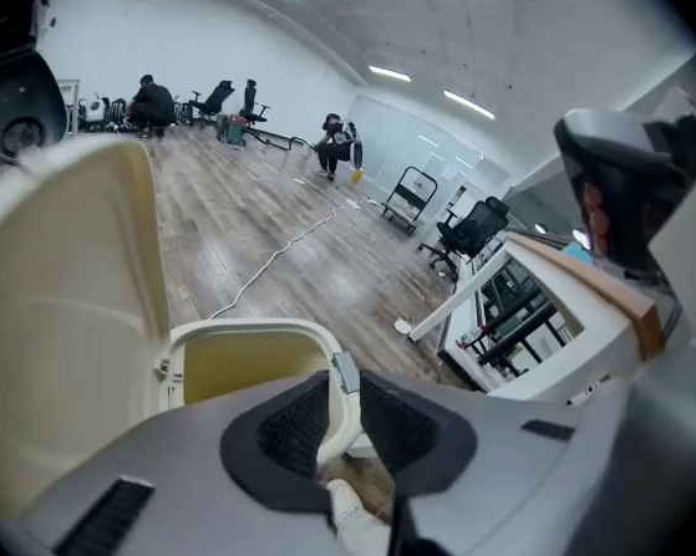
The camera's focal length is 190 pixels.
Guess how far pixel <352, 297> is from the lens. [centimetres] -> ~108.2 cm
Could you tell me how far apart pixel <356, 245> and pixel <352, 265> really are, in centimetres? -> ~32.0 cm
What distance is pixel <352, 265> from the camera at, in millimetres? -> ~1339 mm
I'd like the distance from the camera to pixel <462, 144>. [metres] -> ~3.890 m
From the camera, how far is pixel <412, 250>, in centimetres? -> ~226.4 cm
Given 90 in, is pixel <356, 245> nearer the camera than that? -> Yes
